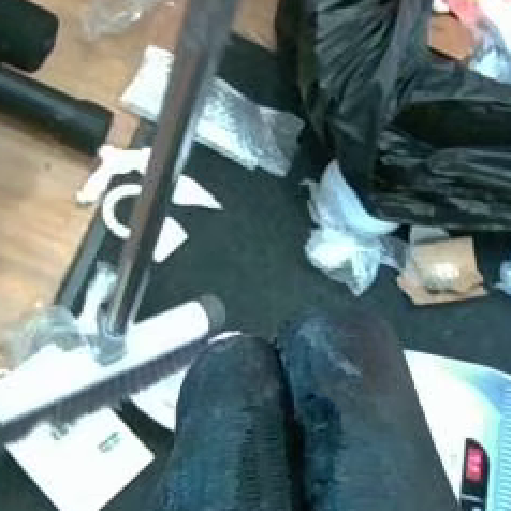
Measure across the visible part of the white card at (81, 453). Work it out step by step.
Physical size ≈ 9.0 cm
Endpoints: (40, 490), (119, 421)
Size in the image = √((119 − 40)² + (490 − 421)²) = 105 px
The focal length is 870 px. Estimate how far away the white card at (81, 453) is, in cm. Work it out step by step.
Depth = focal length × physical size / size in the image = 870 × 9.0 / 105 = 74.6 cm
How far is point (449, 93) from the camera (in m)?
0.84
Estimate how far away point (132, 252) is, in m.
0.53
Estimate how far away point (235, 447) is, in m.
0.07
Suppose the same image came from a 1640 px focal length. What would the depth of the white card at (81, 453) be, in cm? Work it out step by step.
Depth = focal length × physical size / size in the image = 1640 × 9.0 / 105 = 140.6 cm
